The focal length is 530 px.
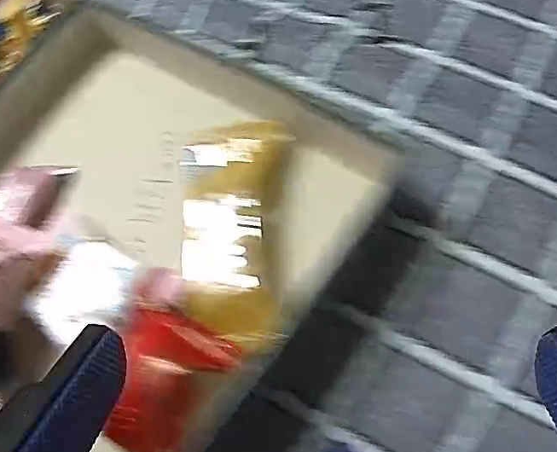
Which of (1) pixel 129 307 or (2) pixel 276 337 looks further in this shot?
(1) pixel 129 307

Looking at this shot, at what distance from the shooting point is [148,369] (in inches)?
6.39

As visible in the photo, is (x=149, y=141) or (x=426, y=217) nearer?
(x=426, y=217)

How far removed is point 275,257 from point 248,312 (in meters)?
0.027

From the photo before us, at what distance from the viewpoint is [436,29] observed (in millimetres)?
223

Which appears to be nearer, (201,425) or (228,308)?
(201,425)

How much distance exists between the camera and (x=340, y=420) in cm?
17.2

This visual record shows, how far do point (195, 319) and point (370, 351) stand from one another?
6.3 centimetres

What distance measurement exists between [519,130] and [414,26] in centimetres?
7.4

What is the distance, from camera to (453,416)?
0.161 meters

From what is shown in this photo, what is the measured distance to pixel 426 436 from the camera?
161 millimetres

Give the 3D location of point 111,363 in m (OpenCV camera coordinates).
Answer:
(-0.036, 0.029, 0.105)

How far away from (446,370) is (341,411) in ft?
0.126

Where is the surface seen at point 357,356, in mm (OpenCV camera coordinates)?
(27, 46, 179)

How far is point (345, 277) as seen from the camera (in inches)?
7.49

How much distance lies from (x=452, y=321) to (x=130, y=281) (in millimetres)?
118

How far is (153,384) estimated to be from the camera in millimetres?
160

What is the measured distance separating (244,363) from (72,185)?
0.462 ft

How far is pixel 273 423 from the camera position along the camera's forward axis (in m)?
0.178

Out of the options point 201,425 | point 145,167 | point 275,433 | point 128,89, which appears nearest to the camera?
point 201,425

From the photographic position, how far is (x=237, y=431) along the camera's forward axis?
7.08 inches

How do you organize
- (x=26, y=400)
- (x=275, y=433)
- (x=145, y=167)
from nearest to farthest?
1. (x=26, y=400)
2. (x=275, y=433)
3. (x=145, y=167)

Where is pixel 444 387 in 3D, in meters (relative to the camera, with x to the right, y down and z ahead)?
(0.055, 0.055, 0.166)
